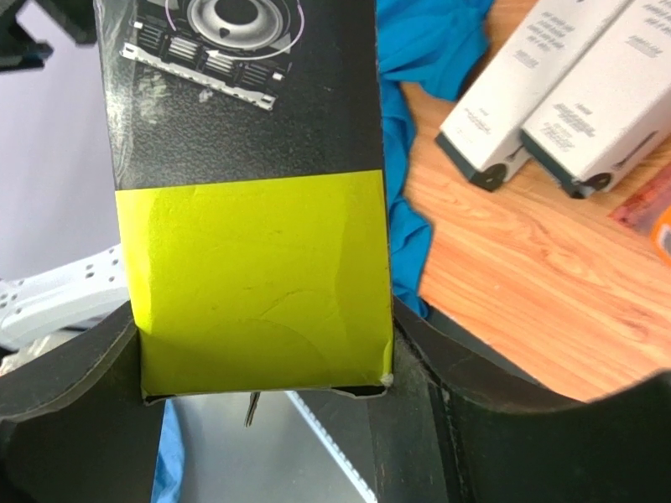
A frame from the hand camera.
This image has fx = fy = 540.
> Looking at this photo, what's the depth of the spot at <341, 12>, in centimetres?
about 9.9 centimetres
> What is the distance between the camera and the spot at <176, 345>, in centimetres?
about 10.4 centimetres
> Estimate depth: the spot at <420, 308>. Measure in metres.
about 0.452 metres
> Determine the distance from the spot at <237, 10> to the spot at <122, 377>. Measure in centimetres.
about 7.1 centimetres
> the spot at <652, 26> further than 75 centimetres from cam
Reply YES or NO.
NO
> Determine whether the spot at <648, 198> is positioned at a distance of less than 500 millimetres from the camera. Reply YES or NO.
YES
